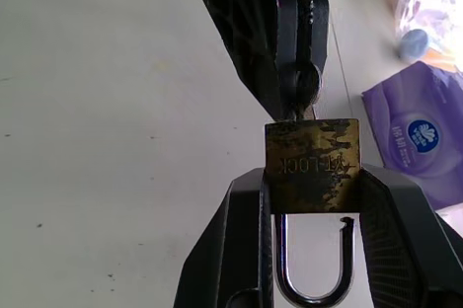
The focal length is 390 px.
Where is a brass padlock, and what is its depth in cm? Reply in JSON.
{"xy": [314, 161], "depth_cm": 9.5}
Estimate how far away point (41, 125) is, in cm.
16.0
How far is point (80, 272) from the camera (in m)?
0.146
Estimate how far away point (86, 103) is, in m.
0.176
